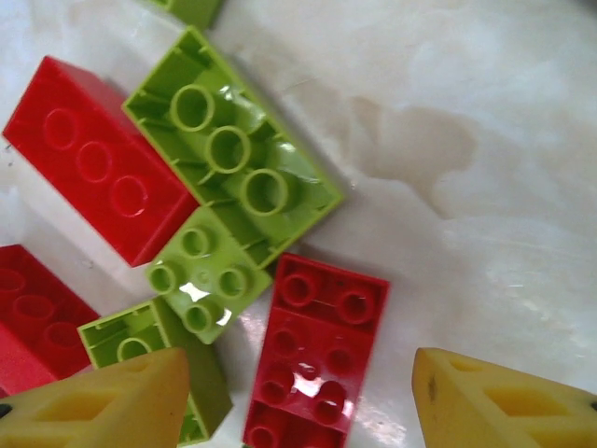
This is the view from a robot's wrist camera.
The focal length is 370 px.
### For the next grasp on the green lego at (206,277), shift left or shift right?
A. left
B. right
A.

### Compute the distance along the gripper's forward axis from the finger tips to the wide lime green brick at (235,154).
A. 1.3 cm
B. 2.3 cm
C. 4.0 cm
C.

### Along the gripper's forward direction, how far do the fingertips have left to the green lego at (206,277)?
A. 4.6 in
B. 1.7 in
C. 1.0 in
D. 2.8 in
C.

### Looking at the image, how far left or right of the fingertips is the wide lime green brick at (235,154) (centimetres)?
left: 1.9 cm

